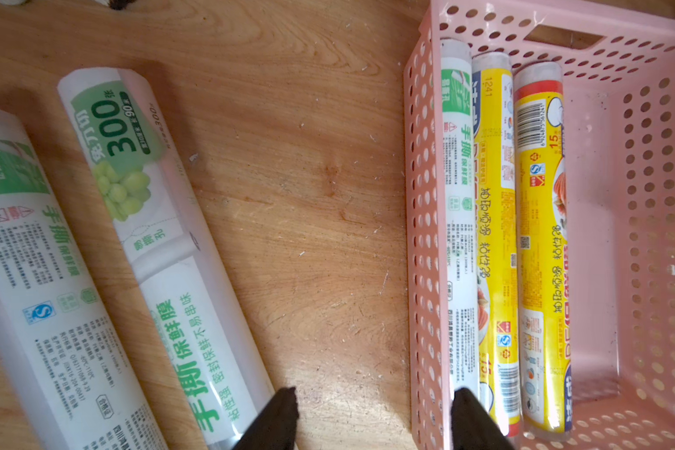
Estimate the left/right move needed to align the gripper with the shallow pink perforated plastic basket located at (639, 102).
right: 269 mm
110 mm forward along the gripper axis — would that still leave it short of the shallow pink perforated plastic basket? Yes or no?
yes
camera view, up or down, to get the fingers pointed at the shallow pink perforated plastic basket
up
